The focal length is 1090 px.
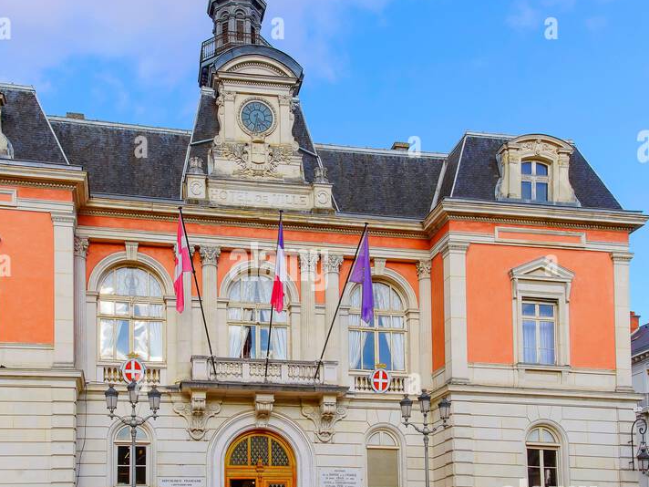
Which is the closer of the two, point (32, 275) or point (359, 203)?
point (32, 275)

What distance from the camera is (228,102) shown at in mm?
35869

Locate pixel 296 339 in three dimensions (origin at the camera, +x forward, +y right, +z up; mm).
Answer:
(34995, -896, -3098)

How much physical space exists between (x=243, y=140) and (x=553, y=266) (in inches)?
426

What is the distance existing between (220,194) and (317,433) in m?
8.24

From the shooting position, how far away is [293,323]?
1384 inches

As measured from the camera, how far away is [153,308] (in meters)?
34.2

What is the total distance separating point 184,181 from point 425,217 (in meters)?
8.10

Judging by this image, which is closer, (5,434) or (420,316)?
(5,434)

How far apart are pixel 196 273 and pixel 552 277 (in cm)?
1146

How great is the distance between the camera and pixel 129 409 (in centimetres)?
3300

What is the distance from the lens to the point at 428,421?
35.0 meters

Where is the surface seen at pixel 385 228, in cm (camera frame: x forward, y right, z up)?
(3612, 199, 49)

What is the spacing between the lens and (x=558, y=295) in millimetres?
35498

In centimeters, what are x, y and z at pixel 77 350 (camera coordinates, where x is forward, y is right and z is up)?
(3289, -753, -326)

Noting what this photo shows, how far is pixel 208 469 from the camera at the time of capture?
108 feet

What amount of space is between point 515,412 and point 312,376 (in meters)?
6.44

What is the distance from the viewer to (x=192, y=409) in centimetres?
3290

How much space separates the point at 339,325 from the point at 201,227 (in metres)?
5.44

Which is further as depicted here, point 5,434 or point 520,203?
point 520,203

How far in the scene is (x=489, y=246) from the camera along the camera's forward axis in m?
35.1
